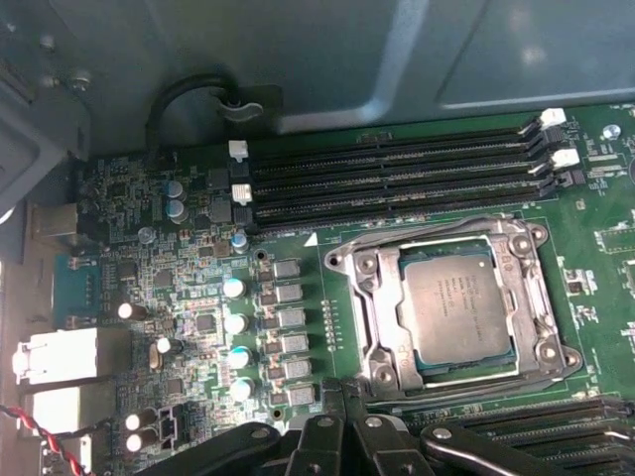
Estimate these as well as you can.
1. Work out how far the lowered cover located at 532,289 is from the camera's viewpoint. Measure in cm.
16.8
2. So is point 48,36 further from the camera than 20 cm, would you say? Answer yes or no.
No
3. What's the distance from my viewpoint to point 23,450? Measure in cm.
13.0
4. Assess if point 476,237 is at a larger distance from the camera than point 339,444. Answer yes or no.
Yes
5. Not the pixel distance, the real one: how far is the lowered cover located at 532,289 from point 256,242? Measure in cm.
12.2
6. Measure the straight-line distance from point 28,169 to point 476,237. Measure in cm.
17.1
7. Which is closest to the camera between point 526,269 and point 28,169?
point 28,169
